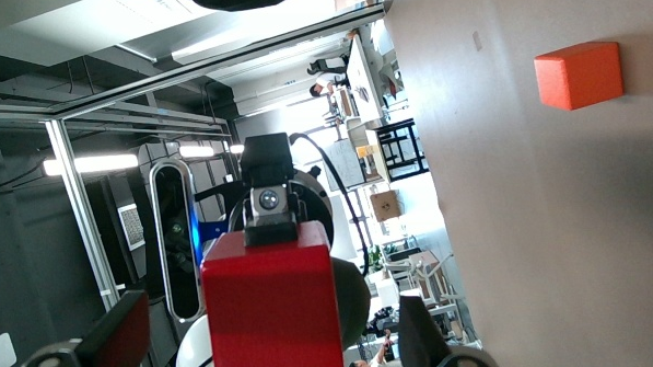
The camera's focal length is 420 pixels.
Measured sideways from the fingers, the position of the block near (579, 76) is 259 mm right.
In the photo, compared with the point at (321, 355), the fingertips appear higher.
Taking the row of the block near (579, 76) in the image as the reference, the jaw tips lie below it.
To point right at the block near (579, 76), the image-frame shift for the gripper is up.
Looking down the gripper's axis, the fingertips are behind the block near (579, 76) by 224 mm.
